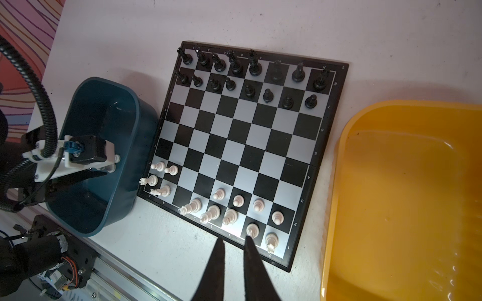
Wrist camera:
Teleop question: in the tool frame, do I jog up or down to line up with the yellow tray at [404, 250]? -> down
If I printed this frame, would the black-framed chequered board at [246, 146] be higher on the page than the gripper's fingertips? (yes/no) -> yes
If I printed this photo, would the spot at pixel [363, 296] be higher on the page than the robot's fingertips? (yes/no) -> no
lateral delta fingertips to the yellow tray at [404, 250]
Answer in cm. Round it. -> right 22 cm
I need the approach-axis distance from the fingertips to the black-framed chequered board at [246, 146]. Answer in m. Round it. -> 0.18 m
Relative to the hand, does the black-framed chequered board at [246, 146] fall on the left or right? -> right
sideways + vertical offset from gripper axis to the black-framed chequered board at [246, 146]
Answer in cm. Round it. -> right 3 cm, then down 3 cm
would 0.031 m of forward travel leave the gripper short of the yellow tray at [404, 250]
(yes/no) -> yes
